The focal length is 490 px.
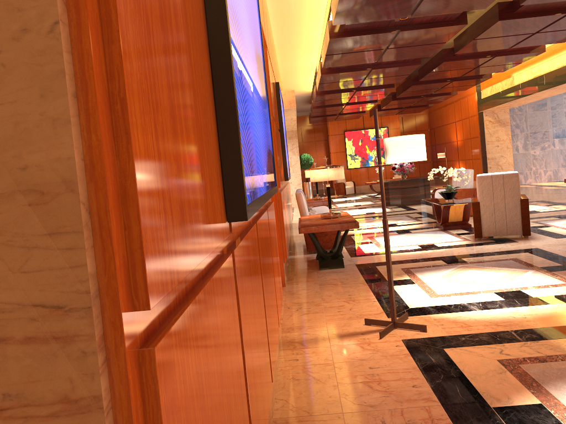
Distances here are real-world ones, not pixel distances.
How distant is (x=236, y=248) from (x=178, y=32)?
72 centimetres

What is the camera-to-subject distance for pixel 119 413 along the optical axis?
1.98 ft

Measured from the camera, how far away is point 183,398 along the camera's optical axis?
76 cm

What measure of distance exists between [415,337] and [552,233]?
4.67 metres

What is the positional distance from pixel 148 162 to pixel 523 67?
15552 mm

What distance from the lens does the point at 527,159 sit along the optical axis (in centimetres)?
1753

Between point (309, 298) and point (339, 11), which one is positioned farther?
point (339, 11)

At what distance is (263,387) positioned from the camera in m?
1.85

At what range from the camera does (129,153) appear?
24.9 inches

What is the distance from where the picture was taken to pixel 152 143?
2.36ft

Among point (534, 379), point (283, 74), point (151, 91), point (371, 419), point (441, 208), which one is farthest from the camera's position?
point (283, 74)

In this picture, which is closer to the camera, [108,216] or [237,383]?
[108,216]

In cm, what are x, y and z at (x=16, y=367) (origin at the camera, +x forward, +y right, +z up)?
(58, -32, -21)

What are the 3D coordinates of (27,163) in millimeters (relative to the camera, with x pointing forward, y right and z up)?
(572, -299, 34)

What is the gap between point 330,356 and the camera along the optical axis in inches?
129

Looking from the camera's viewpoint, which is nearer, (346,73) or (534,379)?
(534,379)

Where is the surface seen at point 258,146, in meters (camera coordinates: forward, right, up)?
(2.11, -0.10, 0.20)

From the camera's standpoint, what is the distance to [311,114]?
1797cm

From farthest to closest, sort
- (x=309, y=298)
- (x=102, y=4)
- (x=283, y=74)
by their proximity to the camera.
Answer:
(x=283, y=74), (x=309, y=298), (x=102, y=4)

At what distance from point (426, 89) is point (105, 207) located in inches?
580

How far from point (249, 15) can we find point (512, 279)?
3837 mm

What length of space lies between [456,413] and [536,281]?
273cm

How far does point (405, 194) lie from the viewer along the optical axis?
13.7 m
